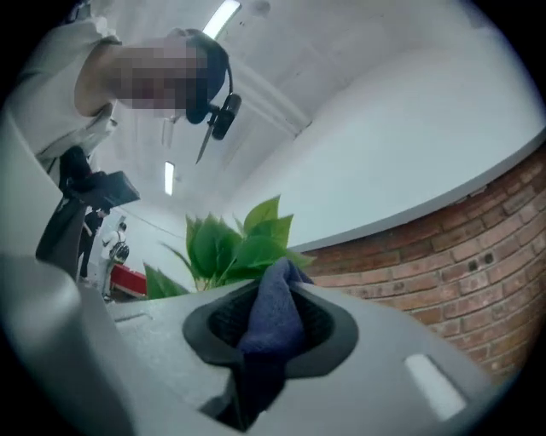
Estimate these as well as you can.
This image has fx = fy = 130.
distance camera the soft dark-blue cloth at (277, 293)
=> 0.08 m.
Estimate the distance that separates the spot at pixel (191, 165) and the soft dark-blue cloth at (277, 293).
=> 2.68 m.
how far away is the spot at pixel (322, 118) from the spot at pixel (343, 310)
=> 1.49 m.
